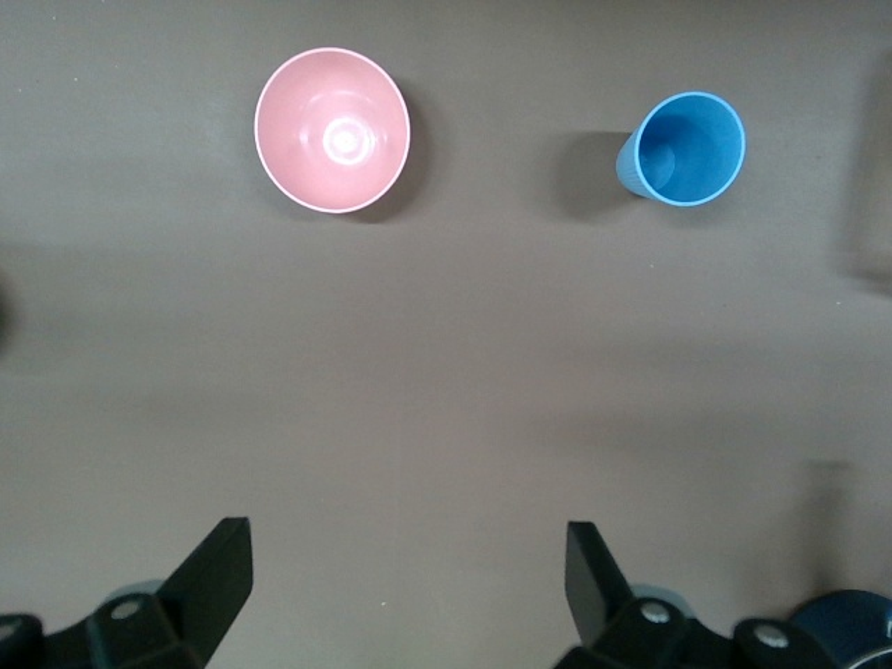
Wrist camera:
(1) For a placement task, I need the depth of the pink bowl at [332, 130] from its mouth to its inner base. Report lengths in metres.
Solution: 0.039m.
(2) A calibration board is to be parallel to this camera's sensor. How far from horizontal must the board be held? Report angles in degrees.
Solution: 12°.
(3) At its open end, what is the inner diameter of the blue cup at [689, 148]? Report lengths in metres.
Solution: 0.075m.
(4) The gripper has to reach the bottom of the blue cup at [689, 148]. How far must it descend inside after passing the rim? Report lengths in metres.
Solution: 0.105m.
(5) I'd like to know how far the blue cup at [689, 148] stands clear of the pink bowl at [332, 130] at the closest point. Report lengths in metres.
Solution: 0.178m.
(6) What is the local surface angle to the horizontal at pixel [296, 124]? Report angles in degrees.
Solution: 41°.
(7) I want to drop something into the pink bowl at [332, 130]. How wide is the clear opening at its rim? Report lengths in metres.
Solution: 0.125m.
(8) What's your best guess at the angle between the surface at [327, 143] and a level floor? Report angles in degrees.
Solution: 10°.
